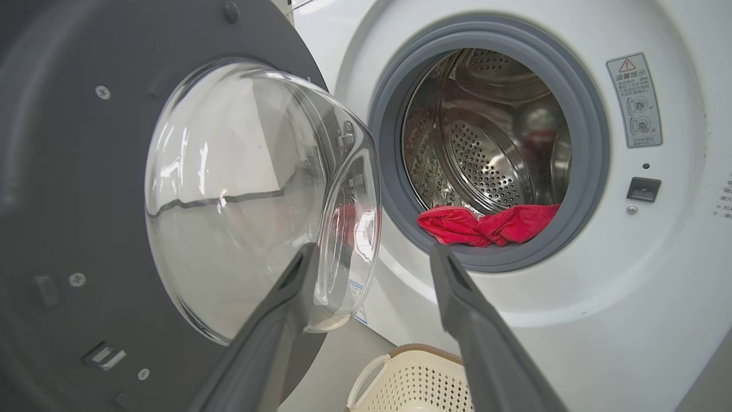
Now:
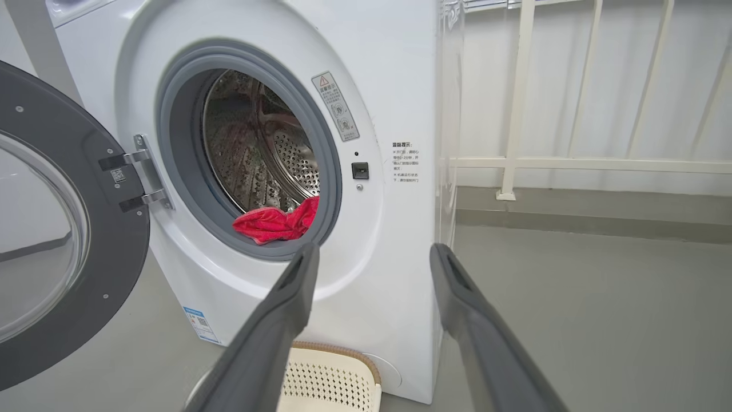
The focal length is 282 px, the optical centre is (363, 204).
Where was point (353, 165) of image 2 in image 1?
[635, 180]
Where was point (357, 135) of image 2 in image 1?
[658, 142]
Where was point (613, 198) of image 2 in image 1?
out of view
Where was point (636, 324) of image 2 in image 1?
out of view
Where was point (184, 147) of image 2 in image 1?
[387, 132]
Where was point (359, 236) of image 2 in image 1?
[603, 270]
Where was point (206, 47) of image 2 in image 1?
[459, 22]
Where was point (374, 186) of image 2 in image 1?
[660, 213]
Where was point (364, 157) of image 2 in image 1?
[658, 172]
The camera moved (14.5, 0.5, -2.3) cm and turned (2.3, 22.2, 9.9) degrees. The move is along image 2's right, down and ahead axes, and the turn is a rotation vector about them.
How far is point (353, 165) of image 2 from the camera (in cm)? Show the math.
Same point in image 1: (635, 180)
Lens distortion: too large to triangulate
Depth ≈ 35.1 cm
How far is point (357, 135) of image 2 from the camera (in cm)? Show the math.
Same point in image 1: (658, 142)
Lens distortion: too large to triangulate
Depth ≈ 33.4 cm
